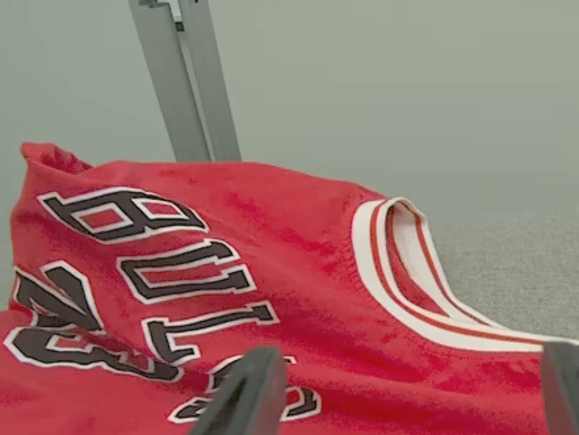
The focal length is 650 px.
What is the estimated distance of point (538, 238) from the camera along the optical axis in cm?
41.1

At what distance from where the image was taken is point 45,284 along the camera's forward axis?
12.65 inches

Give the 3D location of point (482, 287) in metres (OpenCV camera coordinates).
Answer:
(0.111, 0.039, 0.359)

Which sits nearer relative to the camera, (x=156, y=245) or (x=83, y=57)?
(x=156, y=245)

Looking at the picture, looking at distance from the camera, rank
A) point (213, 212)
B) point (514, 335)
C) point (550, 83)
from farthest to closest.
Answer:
1. point (550, 83)
2. point (213, 212)
3. point (514, 335)

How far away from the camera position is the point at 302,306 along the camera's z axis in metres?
0.291

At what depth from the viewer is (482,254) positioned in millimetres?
397

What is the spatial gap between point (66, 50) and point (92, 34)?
0.037m

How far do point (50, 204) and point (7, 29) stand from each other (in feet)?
1.768

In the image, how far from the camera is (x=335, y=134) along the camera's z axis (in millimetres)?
759

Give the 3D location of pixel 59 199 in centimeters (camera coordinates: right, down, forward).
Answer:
(-9.7, -0.7, 29.9)

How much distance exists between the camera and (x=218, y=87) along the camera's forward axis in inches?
29.84

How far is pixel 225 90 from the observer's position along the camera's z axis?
758 mm

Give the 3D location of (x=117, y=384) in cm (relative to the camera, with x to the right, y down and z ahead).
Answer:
(-7.7, 7.6, 29.8)

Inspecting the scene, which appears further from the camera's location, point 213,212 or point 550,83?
point 550,83

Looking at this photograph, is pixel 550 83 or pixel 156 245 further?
pixel 550 83

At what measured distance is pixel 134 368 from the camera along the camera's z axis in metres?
0.308

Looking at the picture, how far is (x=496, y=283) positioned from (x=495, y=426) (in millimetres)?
136

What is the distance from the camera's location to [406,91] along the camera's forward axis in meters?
0.723

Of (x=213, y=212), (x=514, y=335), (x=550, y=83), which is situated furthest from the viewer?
(x=550, y=83)

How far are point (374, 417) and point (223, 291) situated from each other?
8.8cm

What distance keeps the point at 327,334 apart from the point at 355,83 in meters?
0.487

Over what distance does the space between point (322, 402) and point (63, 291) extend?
0.434ft
